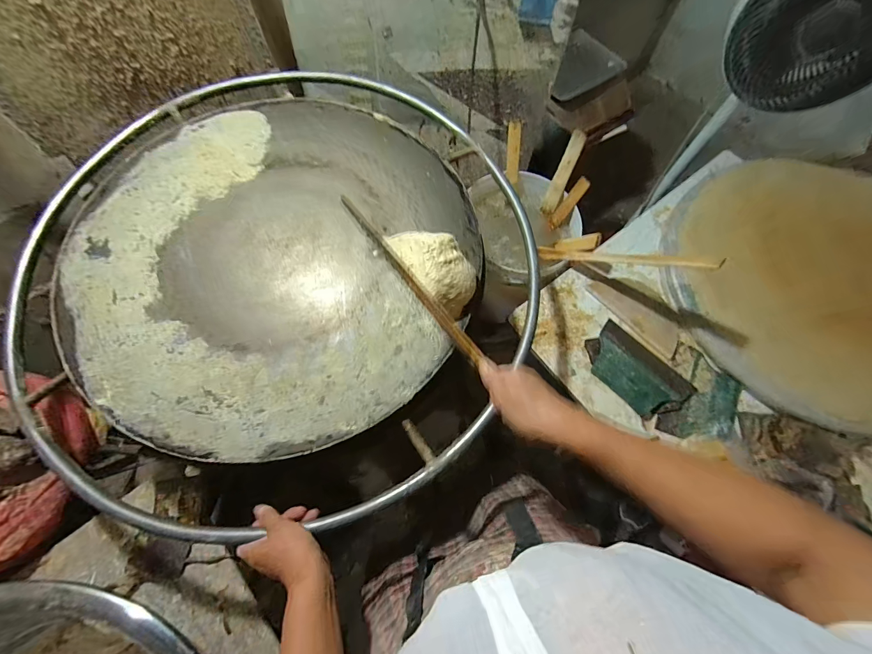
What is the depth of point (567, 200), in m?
0.857
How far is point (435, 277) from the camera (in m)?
0.512
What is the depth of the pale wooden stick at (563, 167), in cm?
85.6
